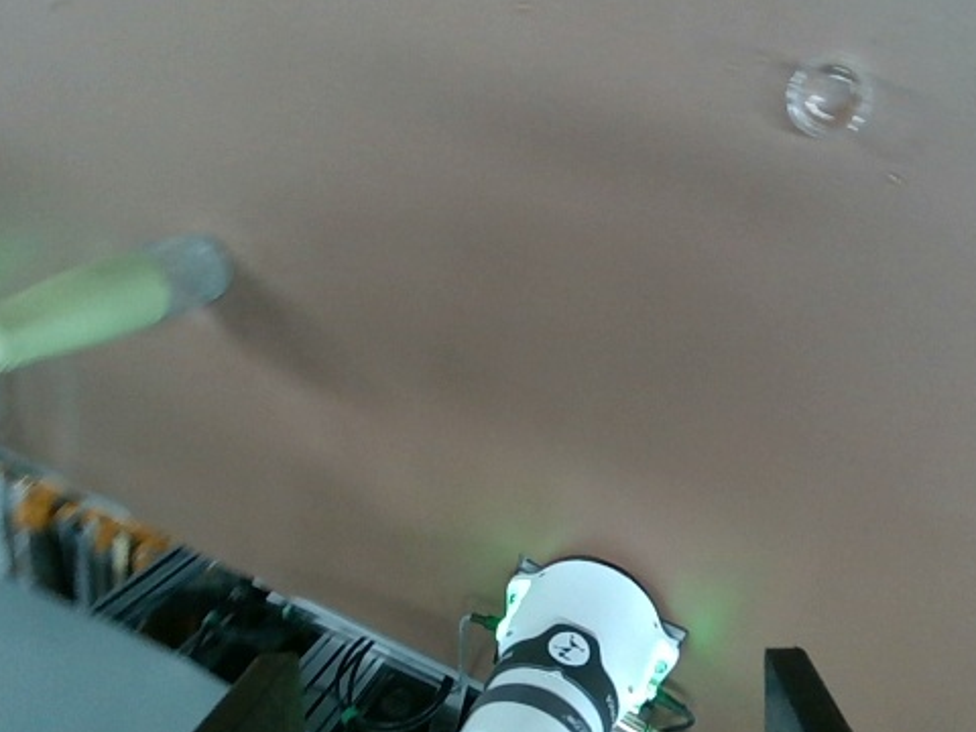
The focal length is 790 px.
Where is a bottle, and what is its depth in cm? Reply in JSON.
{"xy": [88, 306], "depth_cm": 66.8}
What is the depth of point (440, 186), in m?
0.700
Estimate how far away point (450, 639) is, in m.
0.918
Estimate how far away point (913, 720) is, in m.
0.753
